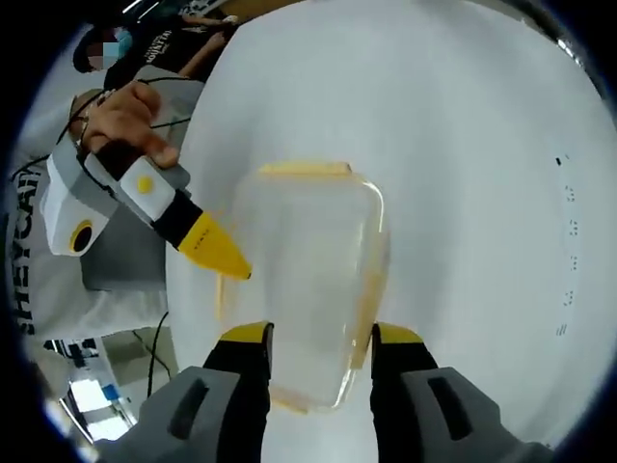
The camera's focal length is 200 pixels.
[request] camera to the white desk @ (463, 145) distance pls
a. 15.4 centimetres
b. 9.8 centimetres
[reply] a. 15.4 centimetres
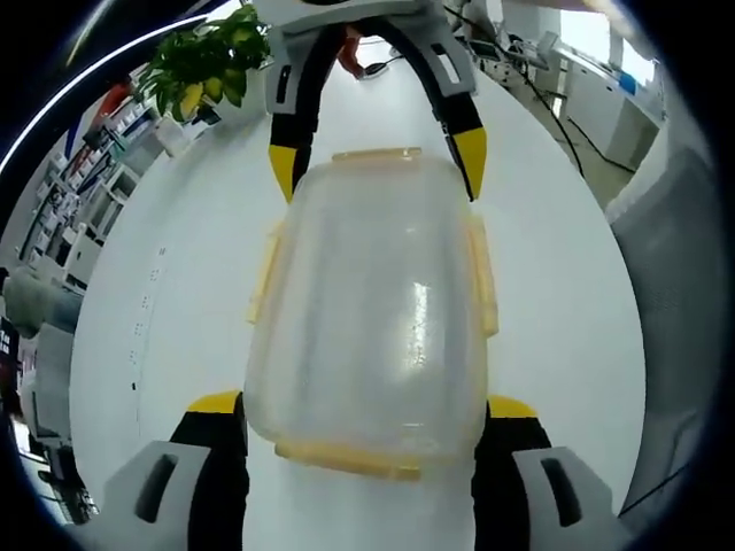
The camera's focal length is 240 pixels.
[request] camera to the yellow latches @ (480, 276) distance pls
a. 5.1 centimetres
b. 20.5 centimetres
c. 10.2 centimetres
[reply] c. 10.2 centimetres
